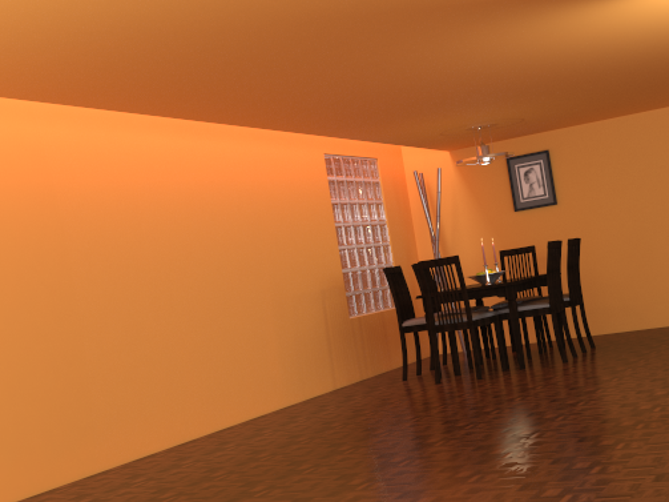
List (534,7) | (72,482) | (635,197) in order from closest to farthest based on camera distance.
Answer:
(534,7) < (72,482) < (635,197)

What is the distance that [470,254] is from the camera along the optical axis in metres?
10.1

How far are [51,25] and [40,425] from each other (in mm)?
2230

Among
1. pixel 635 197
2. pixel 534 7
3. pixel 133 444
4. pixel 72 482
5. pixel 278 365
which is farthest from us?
pixel 635 197

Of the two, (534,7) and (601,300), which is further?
(601,300)

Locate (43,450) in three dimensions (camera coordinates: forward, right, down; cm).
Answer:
(539, -135, 92)

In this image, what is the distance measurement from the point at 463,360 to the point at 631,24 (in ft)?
13.7

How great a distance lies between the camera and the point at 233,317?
7196 millimetres

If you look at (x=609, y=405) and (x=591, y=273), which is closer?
(x=609, y=405)

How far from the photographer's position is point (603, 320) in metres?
9.69

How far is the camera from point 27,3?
3.54 m

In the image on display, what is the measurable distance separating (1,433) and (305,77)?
7.00 ft

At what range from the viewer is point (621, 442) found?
4355 millimetres

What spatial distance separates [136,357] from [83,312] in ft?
1.60

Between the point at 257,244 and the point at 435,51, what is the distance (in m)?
2.56

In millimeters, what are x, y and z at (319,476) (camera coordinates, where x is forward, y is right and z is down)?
(4623, -58, 884)

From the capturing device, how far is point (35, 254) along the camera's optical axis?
556 cm

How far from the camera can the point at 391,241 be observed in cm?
980

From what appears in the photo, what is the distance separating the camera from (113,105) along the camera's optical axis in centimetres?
547

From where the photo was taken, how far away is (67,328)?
5.69 m

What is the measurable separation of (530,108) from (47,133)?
3612 mm

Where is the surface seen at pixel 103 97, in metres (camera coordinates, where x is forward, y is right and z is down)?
(5.23, -1.03, -0.68)

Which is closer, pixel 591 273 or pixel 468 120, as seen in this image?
pixel 468 120
